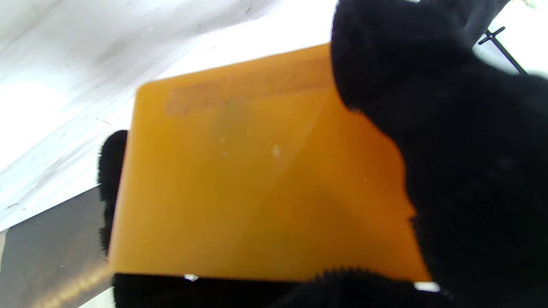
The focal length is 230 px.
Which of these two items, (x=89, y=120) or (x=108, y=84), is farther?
(x=89, y=120)

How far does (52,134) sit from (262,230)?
0.322 meters

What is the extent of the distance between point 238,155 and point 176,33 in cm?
23.7

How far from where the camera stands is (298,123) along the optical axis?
0.075 m

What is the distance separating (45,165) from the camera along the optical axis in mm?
306

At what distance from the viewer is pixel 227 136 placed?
0.262 feet

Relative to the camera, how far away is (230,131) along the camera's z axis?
0.262 ft

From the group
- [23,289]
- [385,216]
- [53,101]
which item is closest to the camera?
[385,216]

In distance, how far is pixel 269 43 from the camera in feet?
1.239

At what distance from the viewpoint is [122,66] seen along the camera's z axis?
0.809 feet

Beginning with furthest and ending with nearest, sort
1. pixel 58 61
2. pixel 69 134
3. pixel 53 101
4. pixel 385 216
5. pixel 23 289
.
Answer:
1. pixel 23 289
2. pixel 69 134
3. pixel 53 101
4. pixel 58 61
5. pixel 385 216

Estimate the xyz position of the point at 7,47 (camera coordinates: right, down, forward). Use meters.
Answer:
(-0.198, -0.080, 0.170)

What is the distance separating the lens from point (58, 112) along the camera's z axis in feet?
0.811

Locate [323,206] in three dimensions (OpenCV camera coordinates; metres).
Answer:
(0.015, 0.015, 0.069)

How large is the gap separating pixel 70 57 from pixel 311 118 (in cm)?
24.5

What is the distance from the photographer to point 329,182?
0.070 meters

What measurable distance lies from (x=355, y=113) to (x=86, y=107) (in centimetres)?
30.9

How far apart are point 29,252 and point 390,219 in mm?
552

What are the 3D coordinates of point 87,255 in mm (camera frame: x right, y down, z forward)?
(-317, 171, 395)

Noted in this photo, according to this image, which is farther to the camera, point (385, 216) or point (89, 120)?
point (89, 120)

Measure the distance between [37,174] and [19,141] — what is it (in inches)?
3.49

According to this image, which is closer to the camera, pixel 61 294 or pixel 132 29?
pixel 132 29

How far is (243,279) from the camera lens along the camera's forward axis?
7.0cm
